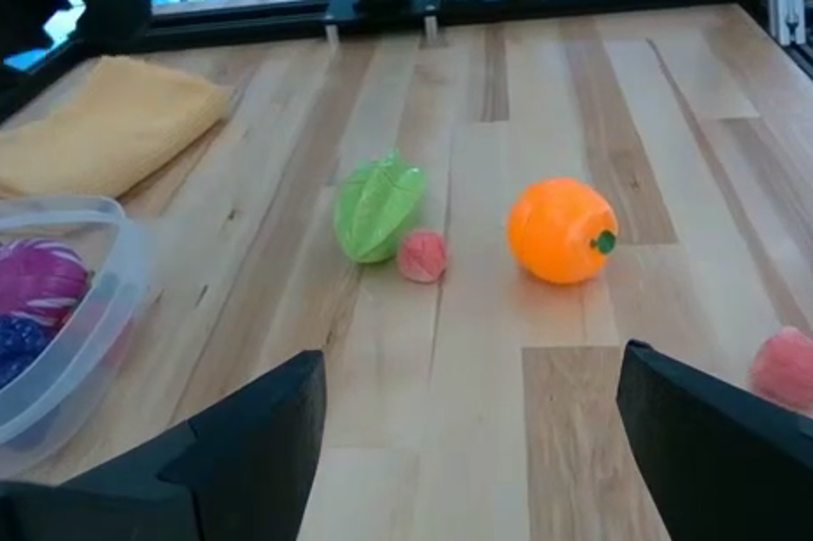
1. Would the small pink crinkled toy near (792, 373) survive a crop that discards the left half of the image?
yes
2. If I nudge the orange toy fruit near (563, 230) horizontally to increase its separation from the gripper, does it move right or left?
right
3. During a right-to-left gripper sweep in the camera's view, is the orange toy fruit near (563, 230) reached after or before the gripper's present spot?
before
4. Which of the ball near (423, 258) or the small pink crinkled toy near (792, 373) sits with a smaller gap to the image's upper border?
the ball
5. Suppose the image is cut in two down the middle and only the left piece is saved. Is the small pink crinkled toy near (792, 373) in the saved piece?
no
